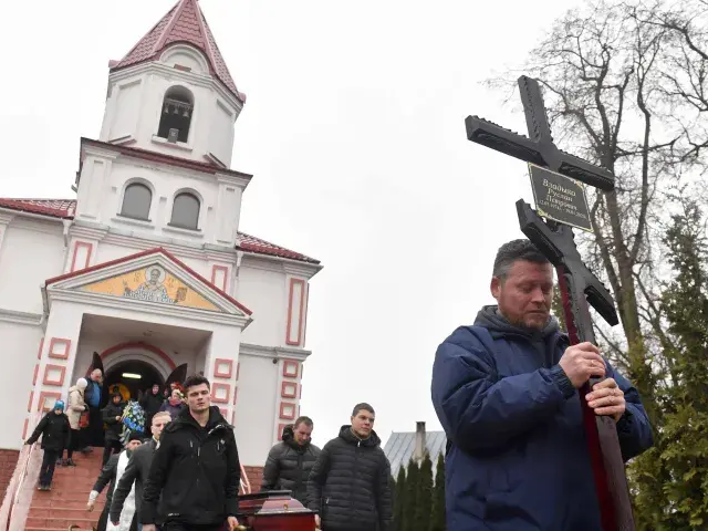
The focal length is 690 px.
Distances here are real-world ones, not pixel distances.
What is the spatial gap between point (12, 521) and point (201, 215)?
11038 millimetres

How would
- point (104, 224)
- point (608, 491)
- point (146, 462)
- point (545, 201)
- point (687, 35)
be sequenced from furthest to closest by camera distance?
point (104, 224)
point (687, 35)
point (146, 462)
point (545, 201)
point (608, 491)

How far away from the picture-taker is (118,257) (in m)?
19.4

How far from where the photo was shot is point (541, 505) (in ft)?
7.02

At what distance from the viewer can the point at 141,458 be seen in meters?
6.40

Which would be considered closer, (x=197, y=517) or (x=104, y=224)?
(x=197, y=517)

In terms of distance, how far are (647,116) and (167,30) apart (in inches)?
635

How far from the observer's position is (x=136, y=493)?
6.47m

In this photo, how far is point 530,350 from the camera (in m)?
2.56

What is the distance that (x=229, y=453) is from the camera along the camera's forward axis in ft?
16.9

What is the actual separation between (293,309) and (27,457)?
8.97 m

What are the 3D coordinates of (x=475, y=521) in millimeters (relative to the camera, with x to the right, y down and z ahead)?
(392, 827, 2222)

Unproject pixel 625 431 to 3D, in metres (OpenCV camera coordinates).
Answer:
(0.94, 0.58, 2.38)

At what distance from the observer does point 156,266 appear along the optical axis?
56.4ft

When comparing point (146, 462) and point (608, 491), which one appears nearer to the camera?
point (608, 491)

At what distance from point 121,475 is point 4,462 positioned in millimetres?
12065

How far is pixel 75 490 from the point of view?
43.4 feet

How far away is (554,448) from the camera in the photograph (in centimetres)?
224

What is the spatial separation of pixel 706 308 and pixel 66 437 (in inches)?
433

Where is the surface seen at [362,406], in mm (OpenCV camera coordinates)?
(83, 1401, 6839)

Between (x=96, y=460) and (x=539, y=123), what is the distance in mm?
14240

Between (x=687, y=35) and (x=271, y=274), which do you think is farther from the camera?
(x=271, y=274)

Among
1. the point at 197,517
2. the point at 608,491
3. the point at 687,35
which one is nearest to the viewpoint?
the point at 608,491
